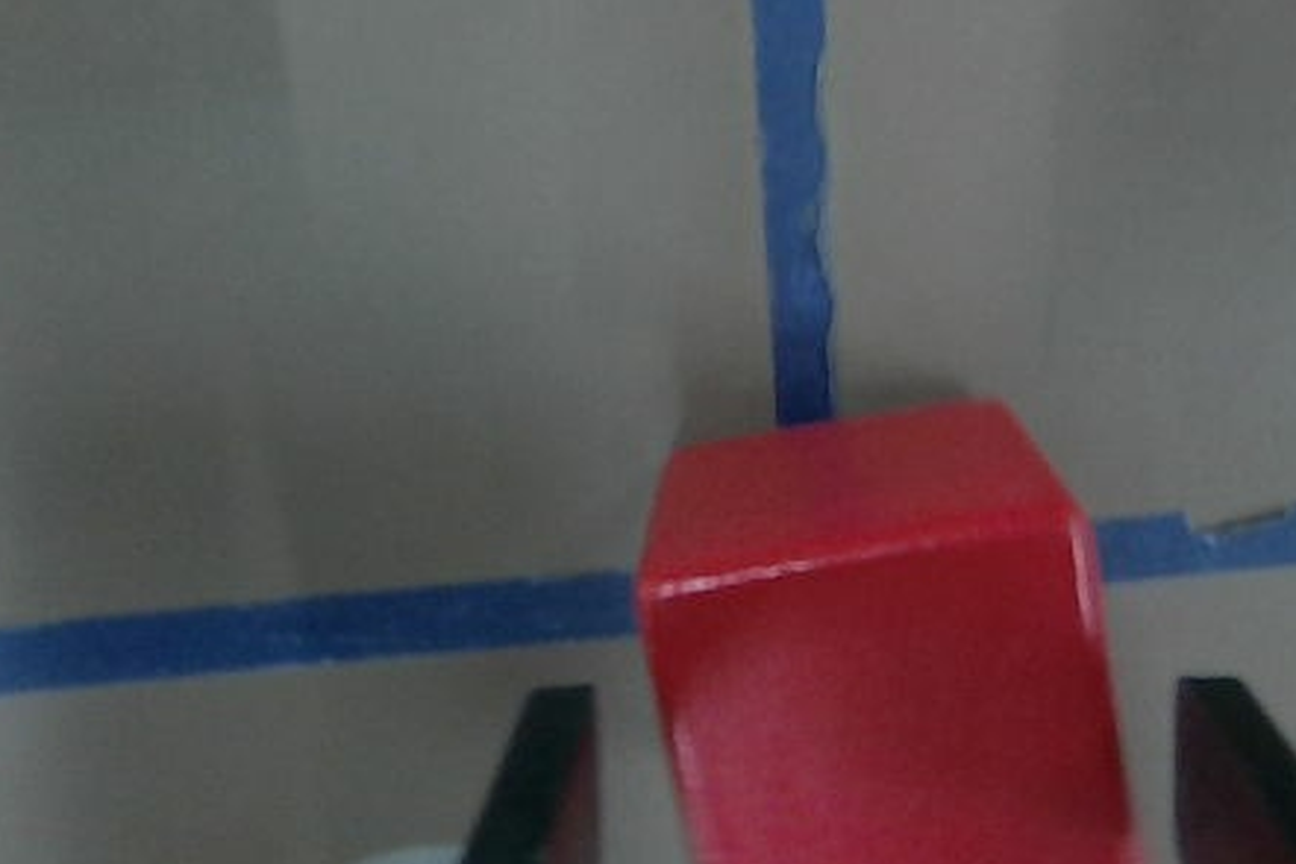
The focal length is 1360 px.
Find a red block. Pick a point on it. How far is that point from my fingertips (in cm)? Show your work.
Where the fingertips would meet: at (880, 746), depth ≈ 16.0 cm
Red block: at (868, 592), depth ≈ 14.6 cm
Forward = object depth − fingertip depth = 14.6 − 16.0 = -1.4 cm
Right of the fingertips ≈ -0.2 cm
Down from the fingertips ≈ -2.2 cm
Total distance = √(forward² + right² + down²) = √((-1.4)² + (-0.2)² + (-2.2)²) = 2.6 cm
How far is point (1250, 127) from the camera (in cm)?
19.3
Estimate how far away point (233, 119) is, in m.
0.181
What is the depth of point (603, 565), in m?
0.195
